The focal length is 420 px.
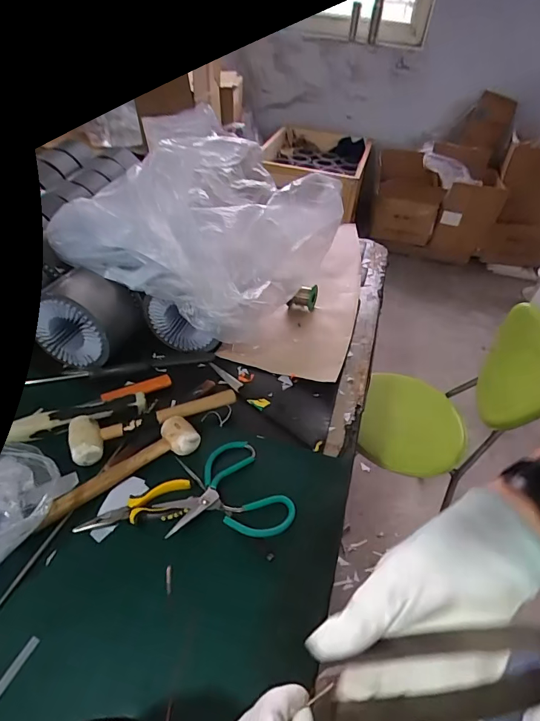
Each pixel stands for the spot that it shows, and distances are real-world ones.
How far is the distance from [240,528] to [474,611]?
345mm

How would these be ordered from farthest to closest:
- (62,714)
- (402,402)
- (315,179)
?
(402,402) > (315,179) > (62,714)

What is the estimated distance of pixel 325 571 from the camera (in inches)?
20.47

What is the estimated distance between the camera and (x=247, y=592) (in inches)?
19.85

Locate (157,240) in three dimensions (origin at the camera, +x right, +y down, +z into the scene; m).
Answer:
(-0.182, -0.195, 0.678)

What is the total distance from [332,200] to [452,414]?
0.730 meters

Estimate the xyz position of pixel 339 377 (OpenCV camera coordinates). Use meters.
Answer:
(0.133, 0.033, 0.793)

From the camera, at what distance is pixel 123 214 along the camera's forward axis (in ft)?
2.314

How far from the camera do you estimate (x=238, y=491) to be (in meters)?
0.591

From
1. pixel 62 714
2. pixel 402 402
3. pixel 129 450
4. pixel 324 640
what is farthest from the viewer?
pixel 402 402

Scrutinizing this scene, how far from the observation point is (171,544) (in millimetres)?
529

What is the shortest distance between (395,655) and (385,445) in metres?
0.905

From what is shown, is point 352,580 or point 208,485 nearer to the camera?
point 208,485

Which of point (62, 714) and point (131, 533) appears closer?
point (62, 714)

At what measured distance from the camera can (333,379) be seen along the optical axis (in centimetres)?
78.6

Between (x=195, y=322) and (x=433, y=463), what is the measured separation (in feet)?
2.479

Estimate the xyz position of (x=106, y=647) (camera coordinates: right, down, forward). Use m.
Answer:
(-0.177, 0.310, 0.452)

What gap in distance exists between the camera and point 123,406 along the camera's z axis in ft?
2.254

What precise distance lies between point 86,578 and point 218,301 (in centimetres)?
42.9

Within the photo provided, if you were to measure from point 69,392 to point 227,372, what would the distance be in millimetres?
292

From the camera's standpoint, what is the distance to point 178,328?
2.688 ft

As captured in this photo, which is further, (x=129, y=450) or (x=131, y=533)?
(x=129, y=450)

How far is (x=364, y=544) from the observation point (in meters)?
1.366
